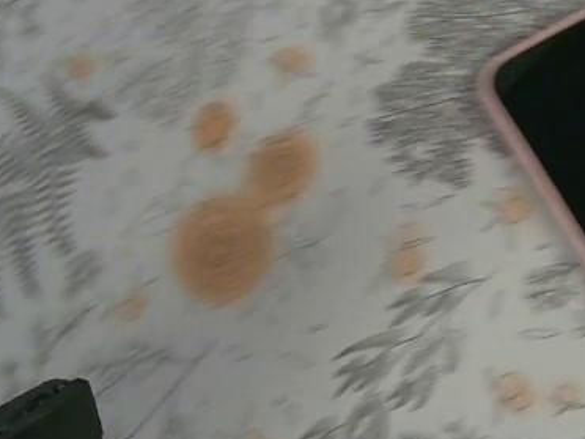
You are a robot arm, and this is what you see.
range to the point at (96, 367): 0.30 metres
the point at (203, 315) camera depth: 0.29 metres
the point at (505, 132) depth from viewpoint: 0.25 metres
the point at (453, 274) to the point at (88, 66) dist: 0.20 metres
the point at (68, 241) depth from viewpoint: 0.32 metres
distance camera to the point at (90, 284): 0.31 metres
